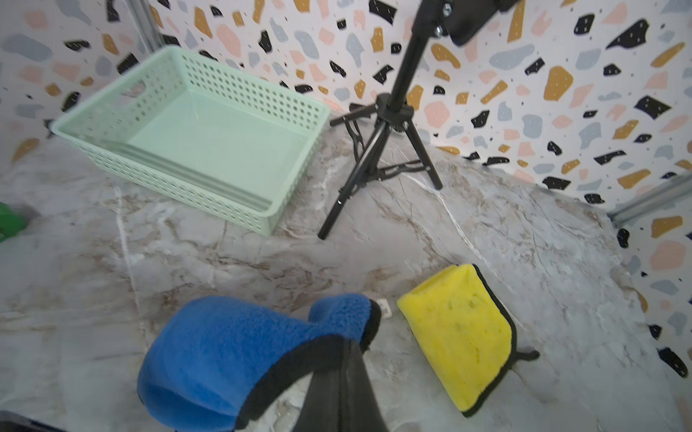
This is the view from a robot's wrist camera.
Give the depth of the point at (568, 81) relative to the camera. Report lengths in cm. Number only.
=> 43.2
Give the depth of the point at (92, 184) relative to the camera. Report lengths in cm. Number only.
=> 39.1
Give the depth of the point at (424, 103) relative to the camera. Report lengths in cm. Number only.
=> 53.6
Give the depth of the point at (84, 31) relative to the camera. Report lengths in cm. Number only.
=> 47.1
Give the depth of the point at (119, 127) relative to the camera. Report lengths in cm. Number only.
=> 40.9
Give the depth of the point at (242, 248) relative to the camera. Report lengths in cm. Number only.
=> 38.2
